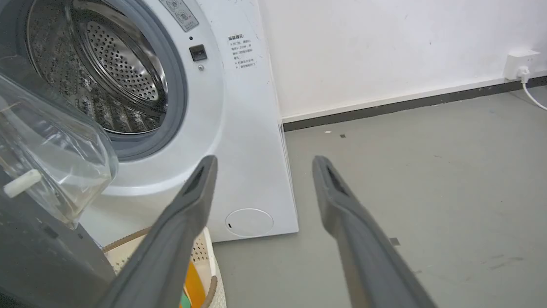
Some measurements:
- Is the point at (178, 87) more remote from the camera than the perforated steel drum at (109, 73)? Yes or no?
- no
- Could you estimate how far point (385, 157) is from the camera? Answer in a sentence.
- From where the picture was taken, point (385, 157) is about 81.0 centimeters away.
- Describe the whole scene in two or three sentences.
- A white front-loading washing machine stands open against a pale wall on a grey floor, with a light-coloured basket holding something orange below its door. Two grey gripper fingers reach in from the bottom of the view. On the right, a white plug and cord are connected at the wall just above a dark baseboard.
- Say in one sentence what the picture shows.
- The picture shows a gripper's two grey fingers in front of an open white washing machine, with a basket on the floor beside it.
- quick check: point (148, 197) or point (471, 146) closer to cam? Answer in a sentence.
- In the comparison between point (148, 197) and point (471, 146), the closer to the camera is point (148, 197).
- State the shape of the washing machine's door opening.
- The door opening is round.
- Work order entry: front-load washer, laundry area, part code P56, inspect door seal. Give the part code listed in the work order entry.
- The part code listed is P56.
- What's the camera depth reading for point (245, 279)? Answer in a sentence.
- Point (245, 279) lies at roughly 56.8 centimeters from the camera.
